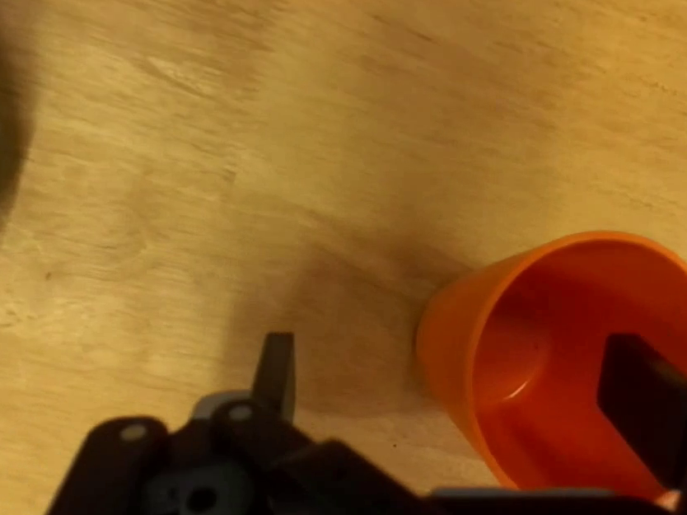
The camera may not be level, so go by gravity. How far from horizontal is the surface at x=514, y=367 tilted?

2 degrees

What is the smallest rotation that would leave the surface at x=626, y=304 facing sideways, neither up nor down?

3 degrees

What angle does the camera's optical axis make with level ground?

81 degrees

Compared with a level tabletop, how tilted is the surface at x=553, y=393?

78 degrees

